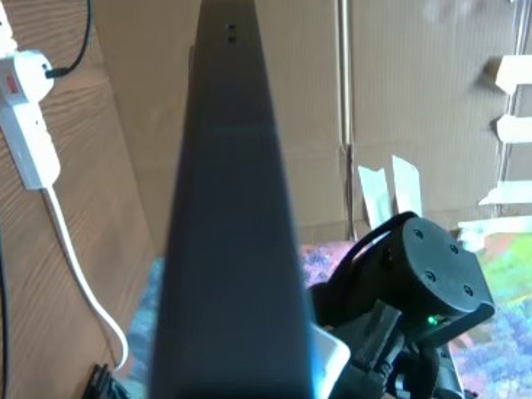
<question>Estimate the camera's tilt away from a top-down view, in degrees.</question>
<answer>88</answer>
